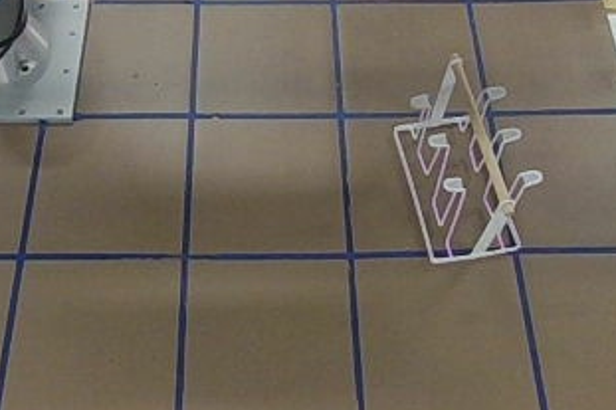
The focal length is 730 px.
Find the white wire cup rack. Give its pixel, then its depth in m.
(452, 149), 1.145 m
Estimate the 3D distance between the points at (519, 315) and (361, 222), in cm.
25.5
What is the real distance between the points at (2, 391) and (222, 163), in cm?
44.8
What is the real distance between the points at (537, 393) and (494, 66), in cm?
53.1
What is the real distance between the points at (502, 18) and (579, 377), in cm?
61.4
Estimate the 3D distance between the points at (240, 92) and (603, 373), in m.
0.673
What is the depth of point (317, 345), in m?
0.999
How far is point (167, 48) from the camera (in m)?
1.252
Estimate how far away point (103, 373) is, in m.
0.981
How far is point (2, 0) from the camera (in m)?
1.062
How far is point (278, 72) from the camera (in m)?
1.222
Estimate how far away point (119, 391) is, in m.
0.971
